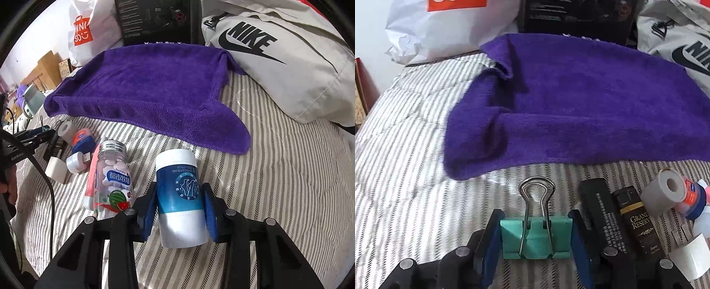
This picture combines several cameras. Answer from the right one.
**Is the separation between the teal binder clip at (x=536, y=238) and the camera under 18 cm? (Y/N)**
Y

**Find the depth of the purple towel at (x=589, y=107).**
About 19.8 cm from the camera.

**Can you tell how far the black bar at (x=602, y=217) is from the camera?**
That's 11.6 cm.

**The grey tape roll at (x=663, y=195) or point (x=647, y=42): which one is nearer the camera?**
Should be the grey tape roll at (x=663, y=195).

**Depth reading at point (x=562, y=93)?**
21.1 cm from the camera.

**I want to know how far point (x=430, y=51) is from the camera.**
Maybe 25.6 cm.

**Estimate the distance from the camera to point (x=492, y=72).**
Looks like 16.7 cm.

